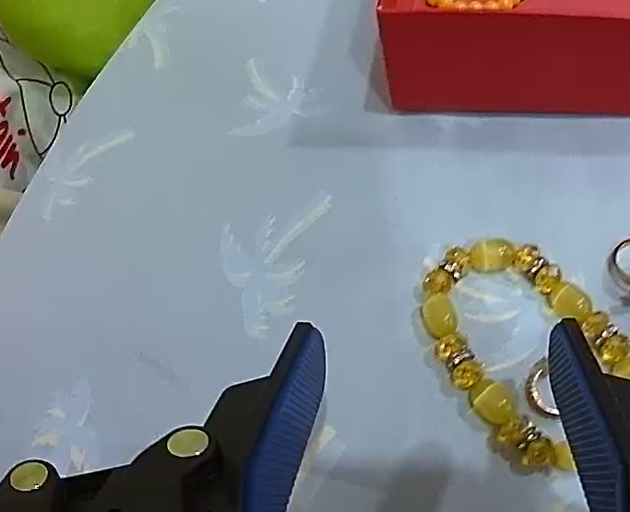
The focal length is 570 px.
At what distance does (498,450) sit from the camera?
0.487 feet

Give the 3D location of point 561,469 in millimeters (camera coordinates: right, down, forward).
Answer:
(66, 62, 141)

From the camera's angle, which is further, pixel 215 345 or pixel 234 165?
pixel 234 165

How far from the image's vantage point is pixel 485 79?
0.618 feet

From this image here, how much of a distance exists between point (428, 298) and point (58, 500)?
125 mm

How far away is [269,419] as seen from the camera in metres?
0.092

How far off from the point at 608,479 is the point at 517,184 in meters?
0.132

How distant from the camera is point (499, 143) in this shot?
0.197 metres

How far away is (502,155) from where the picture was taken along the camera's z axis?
194 mm

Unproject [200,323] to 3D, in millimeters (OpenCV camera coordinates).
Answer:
(-39, 23, 189)

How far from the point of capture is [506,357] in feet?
0.528

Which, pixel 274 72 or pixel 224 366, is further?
pixel 274 72

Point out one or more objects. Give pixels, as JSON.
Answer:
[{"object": "small hoop earring", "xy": [532, 388]}, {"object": "yellow bead bracelet", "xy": [492, 255]}]

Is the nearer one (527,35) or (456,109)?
(527,35)

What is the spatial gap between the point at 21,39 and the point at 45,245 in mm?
123

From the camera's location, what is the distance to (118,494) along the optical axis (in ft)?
0.267

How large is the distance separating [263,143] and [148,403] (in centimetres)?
10.8

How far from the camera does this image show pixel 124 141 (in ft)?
0.783
